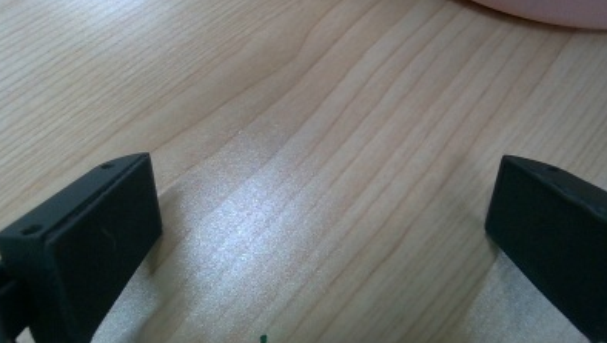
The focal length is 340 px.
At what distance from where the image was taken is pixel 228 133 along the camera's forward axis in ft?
0.362

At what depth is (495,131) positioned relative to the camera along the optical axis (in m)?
0.113

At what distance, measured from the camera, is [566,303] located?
0.216 ft

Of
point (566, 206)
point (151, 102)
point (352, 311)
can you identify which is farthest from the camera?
point (151, 102)

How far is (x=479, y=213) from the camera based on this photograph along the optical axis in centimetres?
10.2

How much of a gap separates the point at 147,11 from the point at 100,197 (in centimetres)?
9.6

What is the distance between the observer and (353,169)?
106mm

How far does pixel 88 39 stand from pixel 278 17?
0.072m

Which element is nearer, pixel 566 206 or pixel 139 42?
pixel 566 206

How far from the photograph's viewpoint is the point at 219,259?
0.094 metres

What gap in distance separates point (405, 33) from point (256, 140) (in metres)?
0.073

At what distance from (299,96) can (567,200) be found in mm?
81

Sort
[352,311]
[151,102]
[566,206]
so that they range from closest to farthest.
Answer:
[566,206] < [352,311] < [151,102]

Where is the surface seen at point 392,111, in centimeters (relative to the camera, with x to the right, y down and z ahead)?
(3.0, -2.1, 11.5)

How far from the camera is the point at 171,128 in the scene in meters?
0.110

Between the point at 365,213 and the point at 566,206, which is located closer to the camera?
the point at 566,206

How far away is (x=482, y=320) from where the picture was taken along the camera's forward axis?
3.53 inches

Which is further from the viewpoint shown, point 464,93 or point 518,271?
point 464,93

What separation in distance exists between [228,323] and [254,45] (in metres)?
0.095

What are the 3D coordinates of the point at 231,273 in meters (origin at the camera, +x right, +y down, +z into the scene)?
(-0.020, 0.028, 0.093)

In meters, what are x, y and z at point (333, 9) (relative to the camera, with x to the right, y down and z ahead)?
(0.012, -0.065, 0.133)

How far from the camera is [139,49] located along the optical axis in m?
0.123

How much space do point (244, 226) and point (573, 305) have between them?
0.078 m
